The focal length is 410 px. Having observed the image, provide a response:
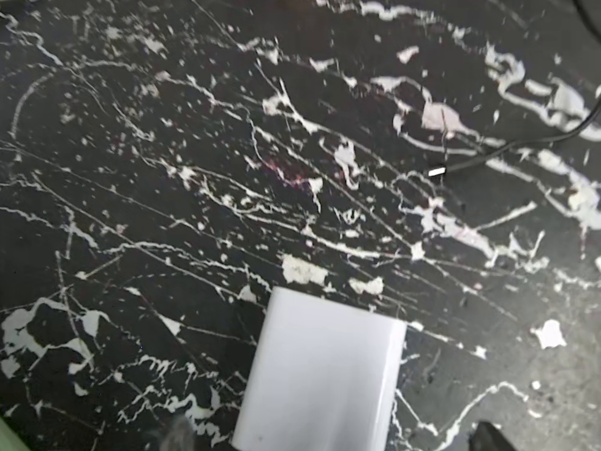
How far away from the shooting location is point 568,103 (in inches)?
7.29

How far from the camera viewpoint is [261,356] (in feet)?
0.467

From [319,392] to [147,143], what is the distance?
0.130 metres

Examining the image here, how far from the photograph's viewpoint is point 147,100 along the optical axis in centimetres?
20.2

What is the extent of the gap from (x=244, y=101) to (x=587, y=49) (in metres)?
0.172

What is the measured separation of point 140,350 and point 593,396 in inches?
7.14

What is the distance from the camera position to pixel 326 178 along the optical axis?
0.608 ft

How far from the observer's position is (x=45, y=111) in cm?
20.4

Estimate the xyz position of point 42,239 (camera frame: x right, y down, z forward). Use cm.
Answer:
(-11.0, 0.5, 18.8)

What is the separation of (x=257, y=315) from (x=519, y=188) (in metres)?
0.127

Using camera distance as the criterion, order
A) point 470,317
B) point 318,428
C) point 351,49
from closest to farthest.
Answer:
point 318,428, point 470,317, point 351,49

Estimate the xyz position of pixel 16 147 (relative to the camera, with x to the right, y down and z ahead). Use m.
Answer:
(-0.129, -0.034, 0.200)

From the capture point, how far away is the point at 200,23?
0.210 meters

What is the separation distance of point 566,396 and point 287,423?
0.364ft

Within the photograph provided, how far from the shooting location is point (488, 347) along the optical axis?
163mm

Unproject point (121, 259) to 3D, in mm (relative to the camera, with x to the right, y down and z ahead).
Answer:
(-75, 13, 184)

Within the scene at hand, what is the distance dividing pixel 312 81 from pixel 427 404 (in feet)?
0.469

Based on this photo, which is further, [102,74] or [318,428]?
[102,74]

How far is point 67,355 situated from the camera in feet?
0.577

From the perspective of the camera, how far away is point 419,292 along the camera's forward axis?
0.170 metres

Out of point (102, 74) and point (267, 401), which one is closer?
point (267, 401)

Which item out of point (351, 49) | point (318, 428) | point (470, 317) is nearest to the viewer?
point (318, 428)

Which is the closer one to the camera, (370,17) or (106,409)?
(106,409)
